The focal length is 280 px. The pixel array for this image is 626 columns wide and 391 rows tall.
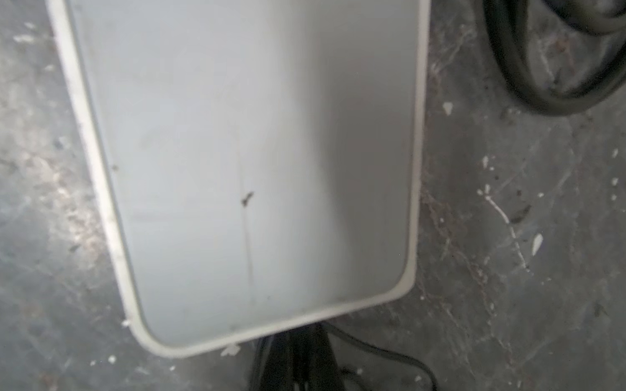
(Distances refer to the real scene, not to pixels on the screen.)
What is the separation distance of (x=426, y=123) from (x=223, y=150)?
6.6cm

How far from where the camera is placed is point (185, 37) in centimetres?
5.3

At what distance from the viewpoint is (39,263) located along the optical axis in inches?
2.76

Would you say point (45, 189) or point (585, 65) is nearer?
point (45, 189)

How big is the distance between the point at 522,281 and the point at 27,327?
0.585 feet

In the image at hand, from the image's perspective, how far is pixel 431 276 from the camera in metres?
0.113

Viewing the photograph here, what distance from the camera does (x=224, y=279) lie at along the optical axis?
0.213ft

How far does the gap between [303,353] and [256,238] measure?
3.5cm

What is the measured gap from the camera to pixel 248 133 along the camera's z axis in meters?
0.061

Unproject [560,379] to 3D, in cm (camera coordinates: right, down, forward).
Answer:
(13.6, 9.4, 16.5)

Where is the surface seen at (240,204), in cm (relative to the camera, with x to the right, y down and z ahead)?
(-1.7, 0.2, 6.4)

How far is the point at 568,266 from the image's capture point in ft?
0.455

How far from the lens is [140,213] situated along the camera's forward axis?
2.27 inches

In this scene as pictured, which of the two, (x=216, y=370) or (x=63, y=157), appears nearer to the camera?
(x=63, y=157)

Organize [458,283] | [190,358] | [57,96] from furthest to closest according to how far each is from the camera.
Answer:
[458,283]
[190,358]
[57,96]

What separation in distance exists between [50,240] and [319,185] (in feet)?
0.225

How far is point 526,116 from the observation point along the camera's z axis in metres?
0.105
